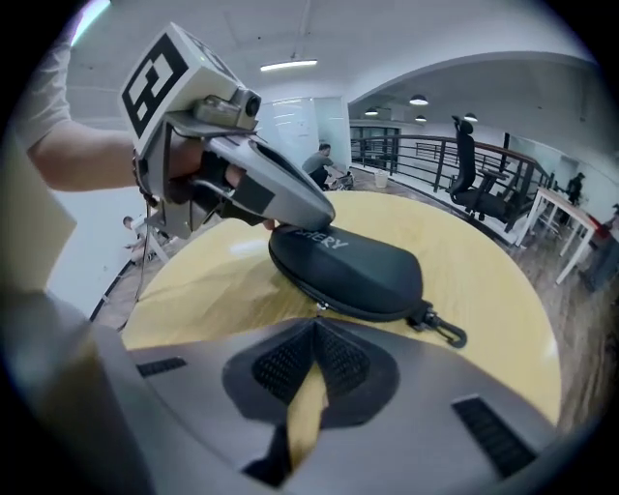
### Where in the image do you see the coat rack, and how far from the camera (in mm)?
There isn't a coat rack in this view.

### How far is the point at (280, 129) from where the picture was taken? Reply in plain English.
The camera is separated from the point at (280, 129) by 3486 millimetres.

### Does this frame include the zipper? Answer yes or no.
yes

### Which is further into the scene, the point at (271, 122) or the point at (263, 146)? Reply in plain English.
Of the point at (271, 122) and the point at (263, 146), the more remote from the camera is the point at (271, 122).

